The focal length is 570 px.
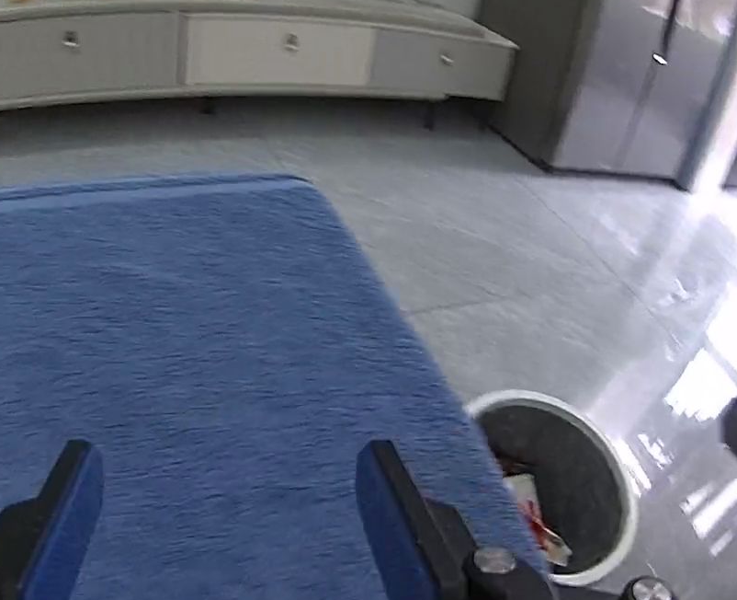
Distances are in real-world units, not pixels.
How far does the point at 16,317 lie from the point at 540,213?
163.8cm

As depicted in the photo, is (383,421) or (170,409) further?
(383,421)

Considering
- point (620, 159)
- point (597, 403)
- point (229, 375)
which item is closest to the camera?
point (229, 375)

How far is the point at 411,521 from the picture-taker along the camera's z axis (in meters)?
0.092

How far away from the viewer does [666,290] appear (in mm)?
1575

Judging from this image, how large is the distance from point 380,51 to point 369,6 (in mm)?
160

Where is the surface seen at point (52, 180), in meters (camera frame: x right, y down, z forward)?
(-0.780, -0.308, 1.235)

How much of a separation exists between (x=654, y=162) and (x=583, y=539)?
203.1cm

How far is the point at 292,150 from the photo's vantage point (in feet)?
5.325

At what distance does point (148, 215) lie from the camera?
0.406 meters

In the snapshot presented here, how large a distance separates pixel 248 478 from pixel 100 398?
0.092 m

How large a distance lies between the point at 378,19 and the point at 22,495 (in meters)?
1.731

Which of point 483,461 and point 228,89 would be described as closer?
point 483,461

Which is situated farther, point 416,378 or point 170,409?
point 416,378

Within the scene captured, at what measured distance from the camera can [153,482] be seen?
0.247m

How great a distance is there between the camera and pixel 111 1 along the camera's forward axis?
1246mm

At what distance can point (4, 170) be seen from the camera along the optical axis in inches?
48.16

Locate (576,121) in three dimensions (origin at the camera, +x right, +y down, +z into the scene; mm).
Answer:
(758, -605, 1826)

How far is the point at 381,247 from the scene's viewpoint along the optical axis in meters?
1.338

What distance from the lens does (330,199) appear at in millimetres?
1451

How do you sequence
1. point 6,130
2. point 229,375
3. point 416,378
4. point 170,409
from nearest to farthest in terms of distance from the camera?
point 170,409
point 229,375
point 416,378
point 6,130

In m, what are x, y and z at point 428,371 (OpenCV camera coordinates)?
(0.039, 0.044, 0.355)

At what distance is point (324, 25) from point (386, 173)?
0.490 metres
